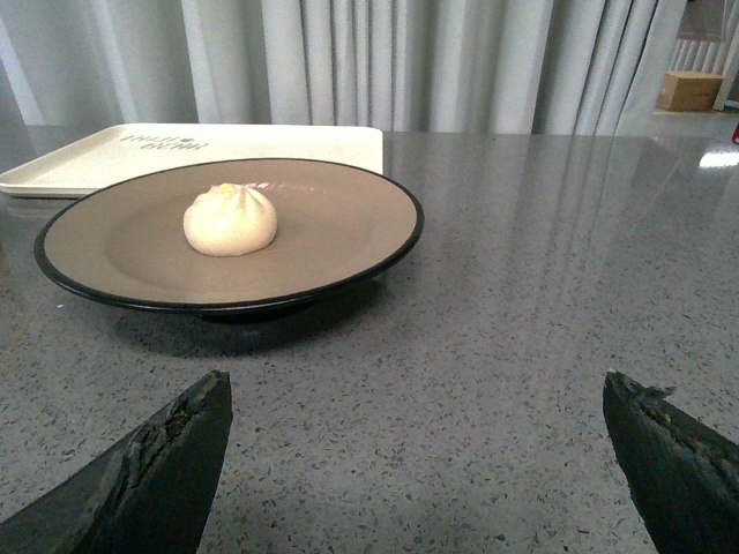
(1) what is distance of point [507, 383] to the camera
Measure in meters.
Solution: ~0.225 meters
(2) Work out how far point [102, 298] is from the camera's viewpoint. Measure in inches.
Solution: ~7.9 inches
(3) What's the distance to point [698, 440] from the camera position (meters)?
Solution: ~0.076 meters
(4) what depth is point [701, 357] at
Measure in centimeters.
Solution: ~24.7 centimeters
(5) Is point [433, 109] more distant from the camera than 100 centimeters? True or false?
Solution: false
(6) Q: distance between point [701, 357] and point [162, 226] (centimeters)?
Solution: ~34.0 centimeters
